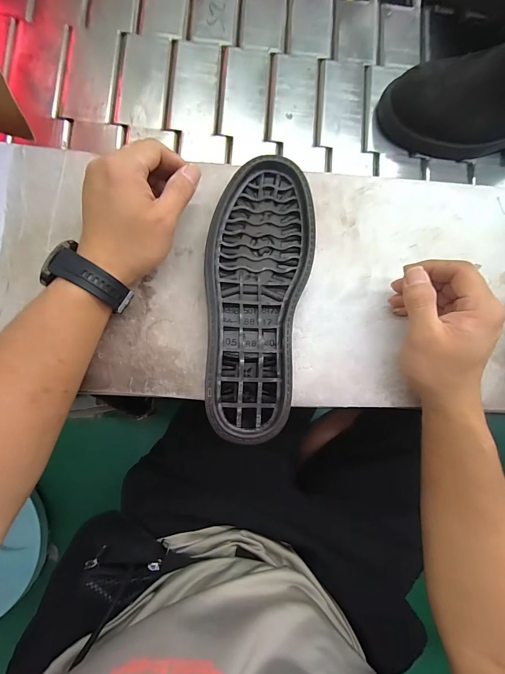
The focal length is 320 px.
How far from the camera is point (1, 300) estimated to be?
1.033 ft

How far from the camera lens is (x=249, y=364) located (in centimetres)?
32.4

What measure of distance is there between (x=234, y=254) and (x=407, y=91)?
29.7 centimetres

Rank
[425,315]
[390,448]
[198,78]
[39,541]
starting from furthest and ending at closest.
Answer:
[39,541], [390,448], [198,78], [425,315]

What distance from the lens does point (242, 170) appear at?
12.98 inches

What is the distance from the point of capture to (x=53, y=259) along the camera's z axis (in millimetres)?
271

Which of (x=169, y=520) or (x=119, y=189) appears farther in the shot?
(x=169, y=520)

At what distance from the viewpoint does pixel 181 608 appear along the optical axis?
0.232 meters

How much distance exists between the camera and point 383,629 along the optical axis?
1.300ft

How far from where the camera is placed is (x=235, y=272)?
1.082 feet

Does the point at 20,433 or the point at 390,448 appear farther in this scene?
the point at 390,448

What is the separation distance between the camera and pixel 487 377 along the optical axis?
13.48 inches

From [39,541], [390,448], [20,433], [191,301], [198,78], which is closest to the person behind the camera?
[20,433]

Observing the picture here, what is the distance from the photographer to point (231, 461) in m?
0.415

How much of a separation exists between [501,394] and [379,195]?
0.828 ft

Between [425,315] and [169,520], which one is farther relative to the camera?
[169,520]

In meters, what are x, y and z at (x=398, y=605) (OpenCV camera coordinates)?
(0.194, 0.358, 0.407)

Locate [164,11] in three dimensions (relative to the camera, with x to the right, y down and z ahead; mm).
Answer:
(-113, -416, 440)

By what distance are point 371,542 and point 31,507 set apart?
0.888m

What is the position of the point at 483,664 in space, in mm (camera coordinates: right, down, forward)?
(192, 273, 250)

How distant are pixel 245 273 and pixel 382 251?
0.151 m

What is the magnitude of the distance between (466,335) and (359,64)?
409mm

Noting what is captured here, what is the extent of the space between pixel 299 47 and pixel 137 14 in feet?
0.694
